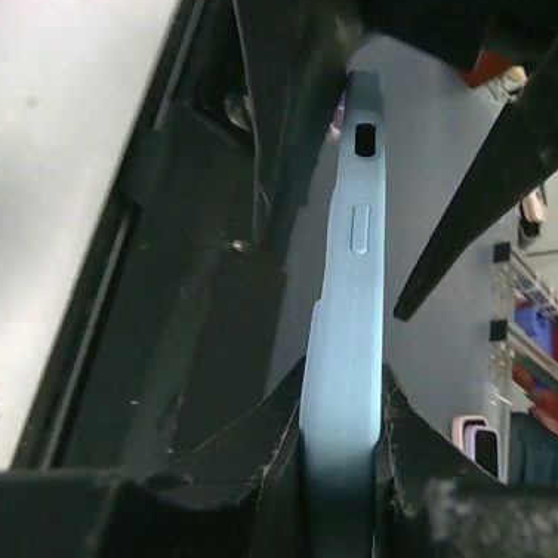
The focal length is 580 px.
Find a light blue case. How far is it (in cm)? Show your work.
Location: (342, 394)
Edges: (310, 338), (382, 340)
Size in pixels = sqrt((382 - 310)**2 + (340 - 338)**2) = 72 px
Actual size ~ 1.3 cm
Depth = focal length * actual size / size in pixels = 580 * 1.3 / 72 = 10.5 cm
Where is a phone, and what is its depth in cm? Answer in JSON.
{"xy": [483, 440], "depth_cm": 66.5}
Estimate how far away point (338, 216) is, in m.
0.13
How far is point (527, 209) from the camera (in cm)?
118.3
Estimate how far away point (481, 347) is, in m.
0.75
